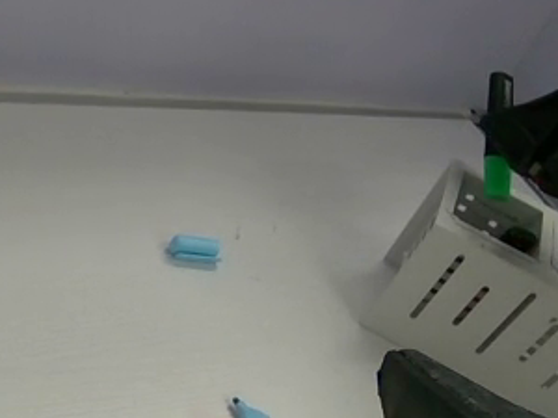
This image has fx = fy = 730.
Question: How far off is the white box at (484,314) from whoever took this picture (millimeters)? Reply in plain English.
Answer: The z-distance from the camera to the white box at (484,314) is 597mm.

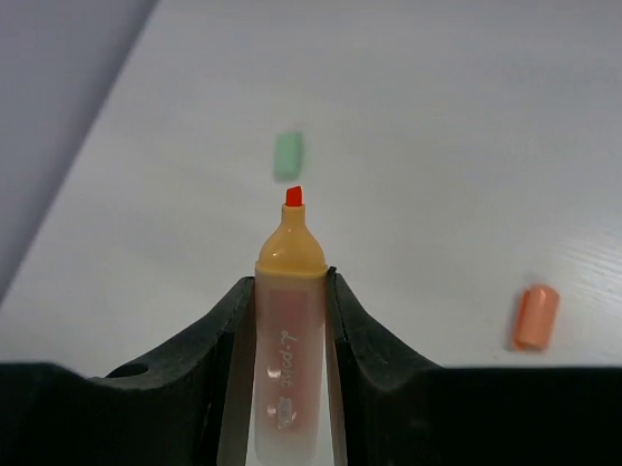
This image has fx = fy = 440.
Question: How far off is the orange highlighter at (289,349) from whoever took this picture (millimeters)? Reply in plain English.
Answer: The z-distance from the camera to the orange highlighter at (289,349) is 145mm.

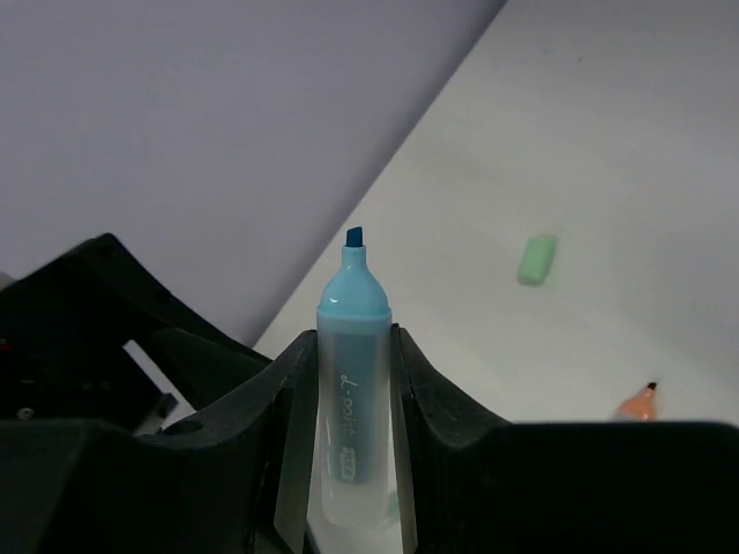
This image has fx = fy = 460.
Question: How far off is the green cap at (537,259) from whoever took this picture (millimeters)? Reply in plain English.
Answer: The z-distance from the camera to the green cap at (537,259) is 397mm.

